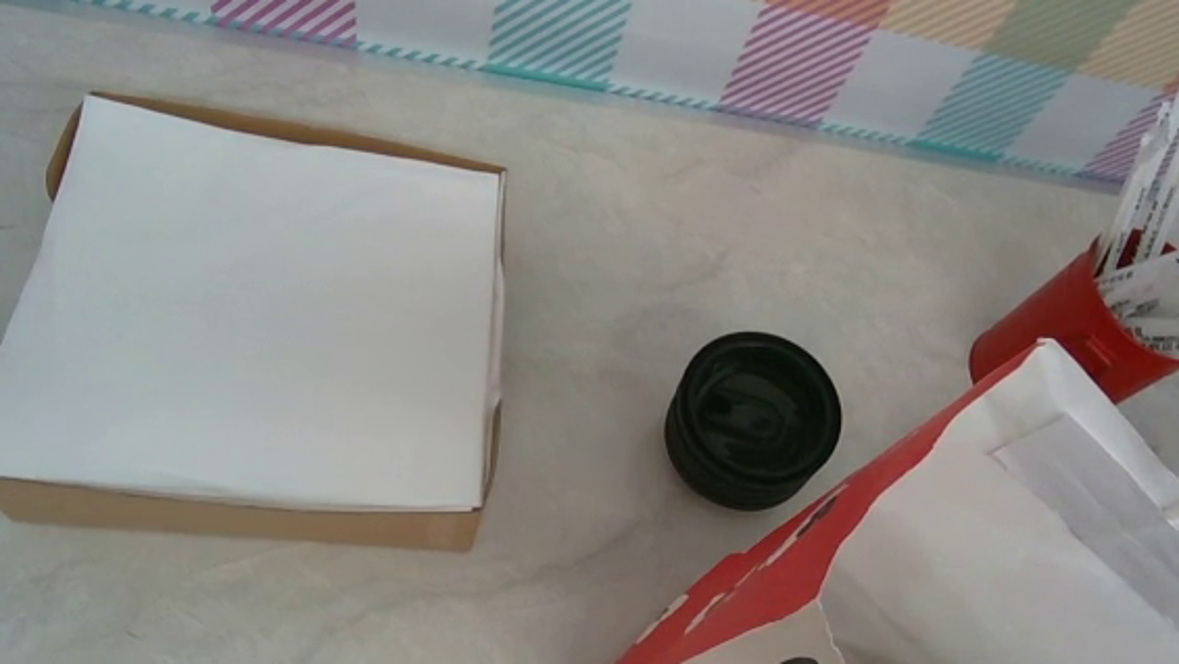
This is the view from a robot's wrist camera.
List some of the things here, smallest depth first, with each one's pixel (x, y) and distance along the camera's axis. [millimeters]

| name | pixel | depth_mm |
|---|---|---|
| white cardboard box | [226, 322] | 373 |
| black plastic lid | [752, 418] | 453 |

